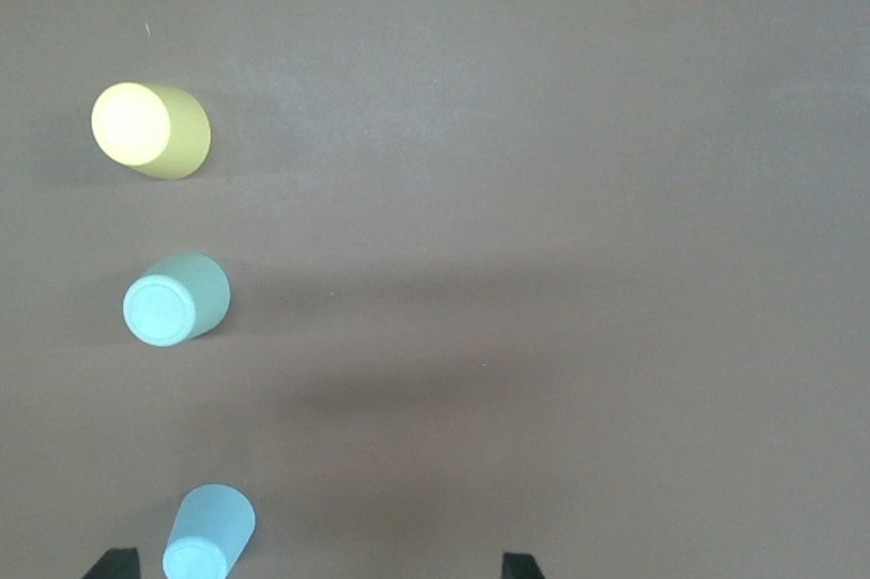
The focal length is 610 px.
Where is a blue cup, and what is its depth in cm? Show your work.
Pixel: (214, 524)
Edge pixels: (174, 522), (239, 555)
Apparent size = sqrt((239 - 174)**2 + (555 - 522)**2) = 73 px
True size ~ 6.6 cm
Depth = focal length * true size / apparent size = 610 * 6.6 / 73 = 55.2 cm
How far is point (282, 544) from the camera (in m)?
0.610
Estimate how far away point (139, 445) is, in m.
0.584
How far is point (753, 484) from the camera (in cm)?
59.4
